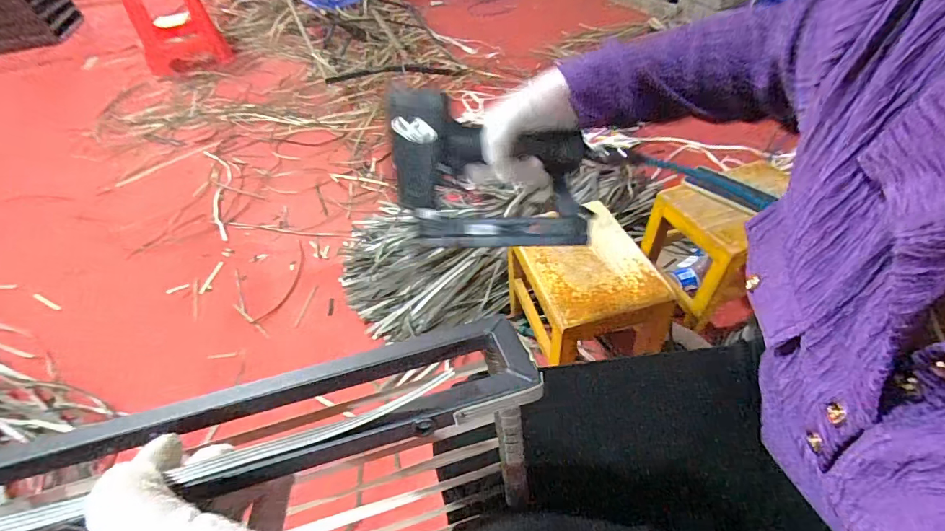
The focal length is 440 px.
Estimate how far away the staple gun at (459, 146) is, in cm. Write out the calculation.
Edges: (391, 151), (586, 151)
Actual size ≈ 19.8 cm
Size in the image = 586 − 391 = 195 px
Distance = focal length × actual size / size in the image = 440 × 19.8 / 195 = 44.7 cm
